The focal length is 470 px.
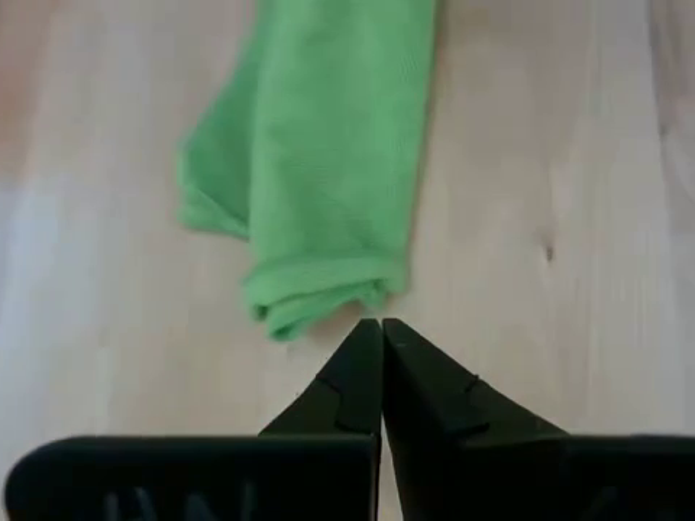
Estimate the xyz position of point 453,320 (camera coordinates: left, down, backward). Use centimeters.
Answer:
(-5.0, 2.9, -22.4)

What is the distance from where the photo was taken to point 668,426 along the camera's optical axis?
0.194 metres

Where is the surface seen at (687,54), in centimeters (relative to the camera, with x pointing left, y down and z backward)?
(-15.9, -9.7, -22.5)

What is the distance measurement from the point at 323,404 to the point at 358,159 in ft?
0.614

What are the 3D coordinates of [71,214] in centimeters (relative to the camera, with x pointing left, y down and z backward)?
(17.8, -2.9, -29.4)

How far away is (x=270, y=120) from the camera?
0.239 metres

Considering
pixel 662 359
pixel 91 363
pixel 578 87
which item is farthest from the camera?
pixel 91 363

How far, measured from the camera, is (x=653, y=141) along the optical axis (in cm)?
22.0

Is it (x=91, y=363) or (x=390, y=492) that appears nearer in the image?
(x=390, y=492)

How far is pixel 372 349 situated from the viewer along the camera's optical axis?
8.6 cm

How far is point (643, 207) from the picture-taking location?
21.5cm

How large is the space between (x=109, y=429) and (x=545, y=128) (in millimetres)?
280

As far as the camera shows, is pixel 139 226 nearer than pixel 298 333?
No

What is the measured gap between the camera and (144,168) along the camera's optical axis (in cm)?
28.7

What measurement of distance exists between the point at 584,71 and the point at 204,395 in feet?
0.833

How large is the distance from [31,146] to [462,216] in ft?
0.960

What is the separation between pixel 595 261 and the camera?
21.5 centimetres

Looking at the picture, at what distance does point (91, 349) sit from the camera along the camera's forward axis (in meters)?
0.268

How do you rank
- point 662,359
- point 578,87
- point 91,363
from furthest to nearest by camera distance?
point 91,363, point 578,87, point 662,359

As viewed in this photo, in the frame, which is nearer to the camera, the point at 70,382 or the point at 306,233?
the point at 306,233

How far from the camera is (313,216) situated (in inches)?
9.07

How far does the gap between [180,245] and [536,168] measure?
19.6 centimetres

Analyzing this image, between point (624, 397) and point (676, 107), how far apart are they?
0.442ft
